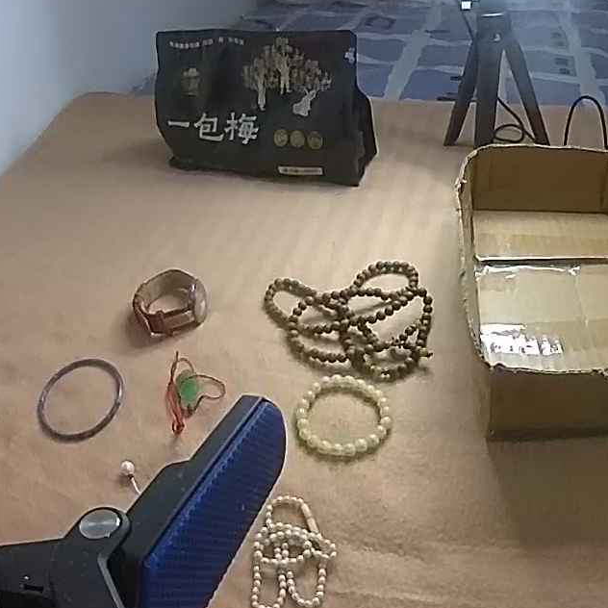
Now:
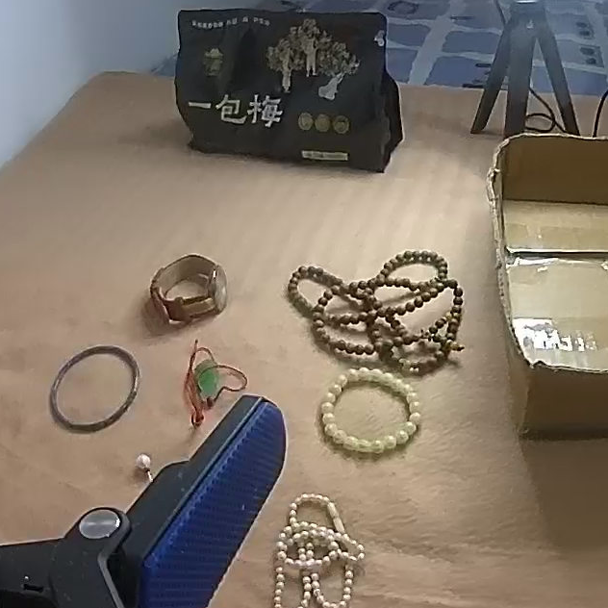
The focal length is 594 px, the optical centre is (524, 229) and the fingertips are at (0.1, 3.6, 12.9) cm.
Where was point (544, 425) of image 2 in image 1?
[509, 427]
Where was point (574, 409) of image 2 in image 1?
[537, 410]
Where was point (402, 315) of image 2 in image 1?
[373, 323]
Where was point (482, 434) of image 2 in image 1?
[450, 437]
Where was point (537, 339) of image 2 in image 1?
[504, 344]
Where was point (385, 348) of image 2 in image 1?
[357, 356]
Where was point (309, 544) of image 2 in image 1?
[285, 544]
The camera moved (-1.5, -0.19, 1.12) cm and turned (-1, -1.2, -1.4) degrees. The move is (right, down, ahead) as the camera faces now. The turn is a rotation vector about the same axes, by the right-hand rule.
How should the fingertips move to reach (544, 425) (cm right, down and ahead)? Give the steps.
Same point in image 1: (509, 427)
Lens distortion: too large to triangulate
Depth by eye ≈ 31.0 cm
Right of the camera ≈ 1.1 cm
Down from the camera ≈ 10.7 cm
Offset = (right, down, depth) − fingertips = (1.1, 10.7, 31.0) − (0.1, 3.6, 12.9) = (1.0, 7.1, 18.1) cm
Would closing now pinch that exact spot? no
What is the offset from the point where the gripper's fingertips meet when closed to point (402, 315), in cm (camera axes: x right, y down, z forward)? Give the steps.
Same point in image 1: (373, 323)
Lens distortion: too large to triangulate
Depth by eye ≈ 38.2 cm
Right of the camera ≈ -8.0 cm
Down from the camera ≈ 5.7 cm
Offset = (right, down, depth) − fingertips = (-8.0, 5.7, 38.2) − (0.1, 3.6, 12.9) = (-8.1, 2.1, 25.3) cm
Would closing now pinch that exact spot? no
